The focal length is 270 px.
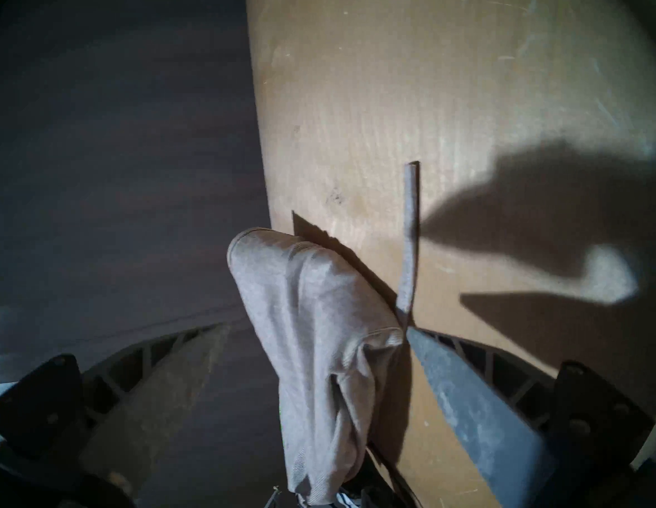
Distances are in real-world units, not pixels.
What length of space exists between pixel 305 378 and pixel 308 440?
2.40 inches

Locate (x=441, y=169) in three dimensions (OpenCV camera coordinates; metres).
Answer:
(0.053, -0.039, 0.124)

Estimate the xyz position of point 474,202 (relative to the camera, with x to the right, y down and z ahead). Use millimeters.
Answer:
(62, -22, 113)

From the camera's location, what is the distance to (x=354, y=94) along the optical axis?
0.563ft

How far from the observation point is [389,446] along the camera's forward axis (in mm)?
244

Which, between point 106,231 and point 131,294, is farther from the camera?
point 131,294

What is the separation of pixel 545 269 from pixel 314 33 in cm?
22.7

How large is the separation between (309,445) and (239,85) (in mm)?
949

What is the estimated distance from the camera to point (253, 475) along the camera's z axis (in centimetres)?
175.0

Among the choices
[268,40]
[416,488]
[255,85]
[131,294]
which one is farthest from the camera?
[131,294]

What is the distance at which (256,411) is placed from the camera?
57.59 inches

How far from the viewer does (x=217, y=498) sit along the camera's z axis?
174.1cm

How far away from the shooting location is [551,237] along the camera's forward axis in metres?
0.086

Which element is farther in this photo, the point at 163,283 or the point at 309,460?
the point at 163,283

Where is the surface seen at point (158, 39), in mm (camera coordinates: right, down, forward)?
(-487, -625, 643)

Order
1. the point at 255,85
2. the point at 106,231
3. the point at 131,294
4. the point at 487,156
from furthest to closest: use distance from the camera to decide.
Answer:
the point at 131,294 → the point at 106,231 → the point at 255,85 → the point at 487,156

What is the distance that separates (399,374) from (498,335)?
0.104 metres

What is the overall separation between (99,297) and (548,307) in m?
1.239

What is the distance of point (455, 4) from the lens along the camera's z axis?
89 mm

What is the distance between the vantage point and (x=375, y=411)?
0.248 m

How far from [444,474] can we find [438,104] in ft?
0.761

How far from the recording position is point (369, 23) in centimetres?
13.8

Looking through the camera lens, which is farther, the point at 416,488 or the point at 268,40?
the point at 268,40
